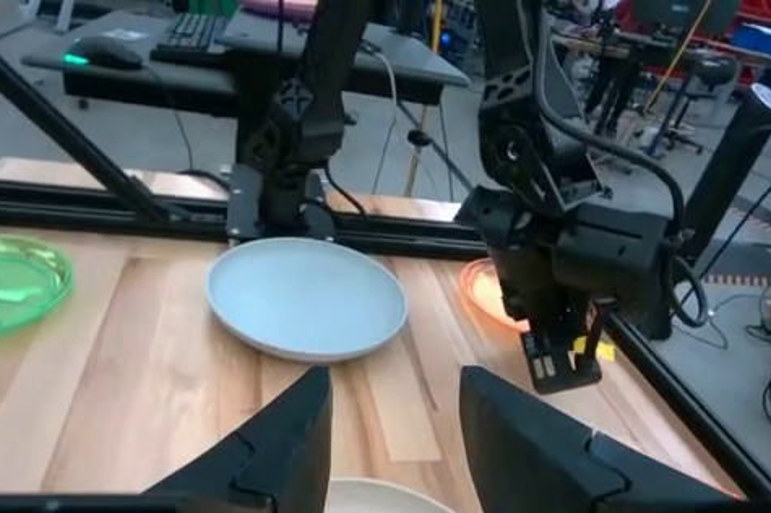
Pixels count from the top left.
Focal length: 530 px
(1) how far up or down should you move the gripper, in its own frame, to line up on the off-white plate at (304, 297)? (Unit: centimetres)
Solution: down by 13.3 centimetres
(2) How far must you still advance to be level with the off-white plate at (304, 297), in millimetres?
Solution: 398 millimetres
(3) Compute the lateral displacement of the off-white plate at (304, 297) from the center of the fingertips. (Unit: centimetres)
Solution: left by 6.2 centimetres
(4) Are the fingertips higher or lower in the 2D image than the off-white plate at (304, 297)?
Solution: lower
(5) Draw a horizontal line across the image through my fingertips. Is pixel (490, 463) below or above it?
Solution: below
